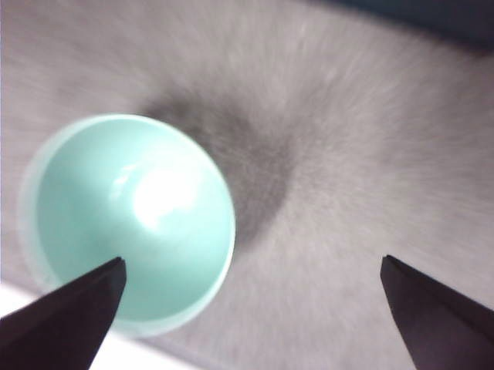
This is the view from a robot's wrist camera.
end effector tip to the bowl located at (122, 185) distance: 14.4 cm
